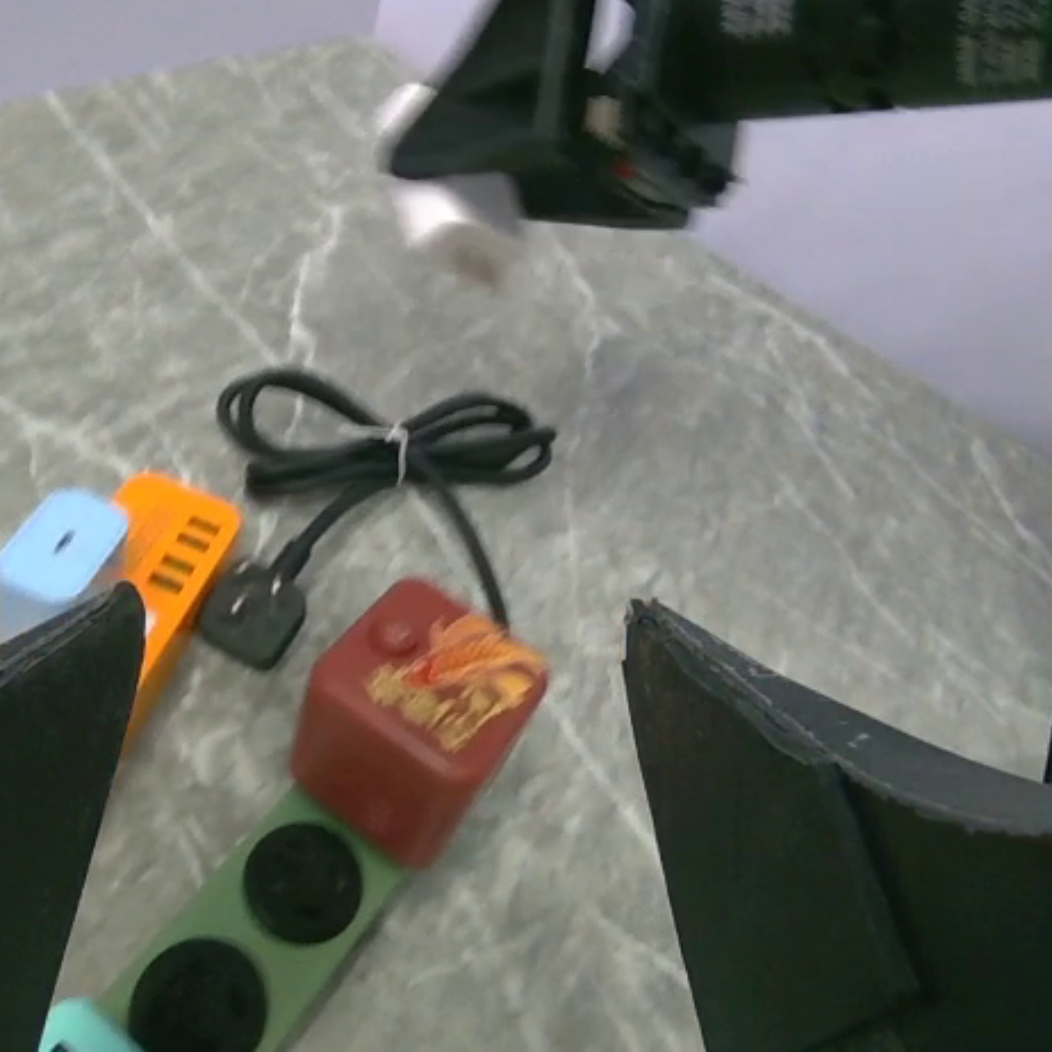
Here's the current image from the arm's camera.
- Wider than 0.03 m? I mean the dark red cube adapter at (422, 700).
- Yes.
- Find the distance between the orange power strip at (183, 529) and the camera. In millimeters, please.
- The camera is 344 mm from the orange power strip at (183, 529).
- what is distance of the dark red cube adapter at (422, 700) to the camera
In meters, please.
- The depth is 0.246 m.
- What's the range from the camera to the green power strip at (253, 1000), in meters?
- About 0.244 m from the camera.
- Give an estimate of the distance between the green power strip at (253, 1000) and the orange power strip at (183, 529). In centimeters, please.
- The distance is about 16.9 cm.
